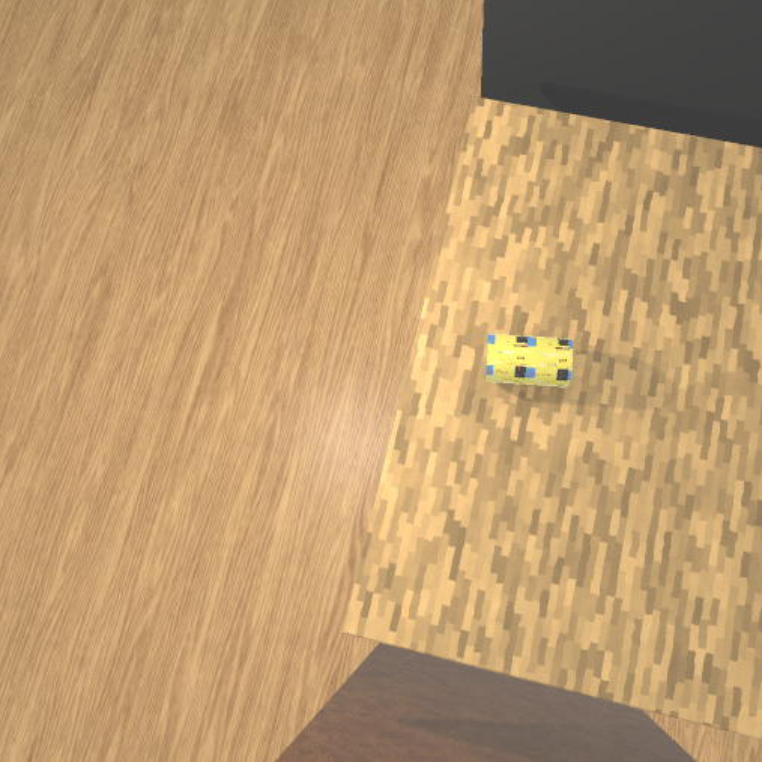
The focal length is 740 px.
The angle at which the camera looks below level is 76 degrees.
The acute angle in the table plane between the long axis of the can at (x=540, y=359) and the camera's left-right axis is 5 degrees.
